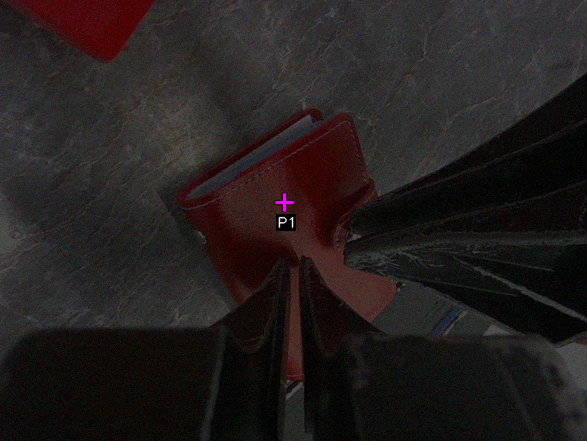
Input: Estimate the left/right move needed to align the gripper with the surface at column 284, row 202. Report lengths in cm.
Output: 0.3 centimeters left
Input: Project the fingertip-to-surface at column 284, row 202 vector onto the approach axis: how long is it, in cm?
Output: 1.5 centimeters
